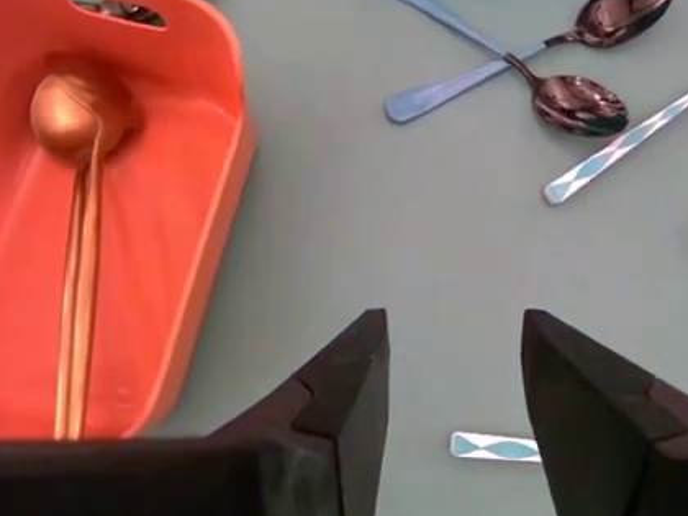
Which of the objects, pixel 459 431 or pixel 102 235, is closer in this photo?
pixel 459 431

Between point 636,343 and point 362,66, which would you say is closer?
point 636,343

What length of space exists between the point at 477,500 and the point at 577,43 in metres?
0.251

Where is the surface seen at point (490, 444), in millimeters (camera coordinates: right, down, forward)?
(70, 90, 249)

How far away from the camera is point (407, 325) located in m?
0.267

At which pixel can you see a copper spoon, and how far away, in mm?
(82,189), 286 mm

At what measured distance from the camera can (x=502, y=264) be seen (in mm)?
268

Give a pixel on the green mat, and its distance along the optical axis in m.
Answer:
(372,205), 0.283 m

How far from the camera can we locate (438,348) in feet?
0.862

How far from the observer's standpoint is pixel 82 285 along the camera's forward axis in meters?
0.265

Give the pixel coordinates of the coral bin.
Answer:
(218,72)

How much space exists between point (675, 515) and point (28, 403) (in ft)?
0.969

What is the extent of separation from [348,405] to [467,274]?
0.212 meters

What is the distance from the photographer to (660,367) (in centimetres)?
24.7

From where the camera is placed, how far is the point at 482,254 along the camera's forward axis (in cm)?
27.0

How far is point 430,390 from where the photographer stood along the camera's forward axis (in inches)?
10.18

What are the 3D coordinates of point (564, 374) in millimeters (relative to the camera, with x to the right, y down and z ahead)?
(35, 19, 82)

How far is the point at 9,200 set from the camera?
302 millimetres

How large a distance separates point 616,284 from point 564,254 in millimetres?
30
